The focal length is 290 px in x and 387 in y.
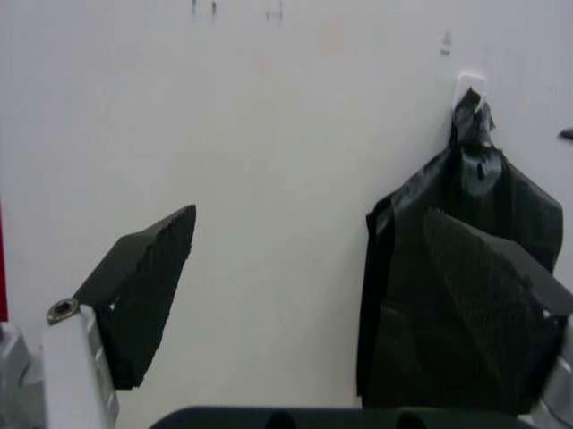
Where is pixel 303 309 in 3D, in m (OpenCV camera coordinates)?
(0.032, 0.127, 0.529)

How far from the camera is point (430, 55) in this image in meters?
0.48

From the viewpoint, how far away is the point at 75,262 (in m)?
0.49

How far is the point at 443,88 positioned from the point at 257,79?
311 millimetres

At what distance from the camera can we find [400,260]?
478 millimetres

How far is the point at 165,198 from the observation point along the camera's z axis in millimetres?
487

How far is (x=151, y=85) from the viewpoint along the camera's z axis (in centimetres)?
46.0

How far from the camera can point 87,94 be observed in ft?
1.50

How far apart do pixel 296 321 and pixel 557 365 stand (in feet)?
1.56

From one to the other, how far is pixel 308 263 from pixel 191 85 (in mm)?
296

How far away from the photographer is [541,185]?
1.700ft

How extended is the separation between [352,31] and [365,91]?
74 millimetres

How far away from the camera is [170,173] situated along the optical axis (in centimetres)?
48.2

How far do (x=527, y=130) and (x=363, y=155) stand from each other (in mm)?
291

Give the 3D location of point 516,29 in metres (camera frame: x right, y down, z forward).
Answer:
(0.381, -0.233, 0.479)

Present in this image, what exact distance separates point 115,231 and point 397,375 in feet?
1.72

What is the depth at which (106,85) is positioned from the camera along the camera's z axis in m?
0.46

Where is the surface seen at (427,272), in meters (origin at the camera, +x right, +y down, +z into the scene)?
(0.240, 0.070, 0.491)
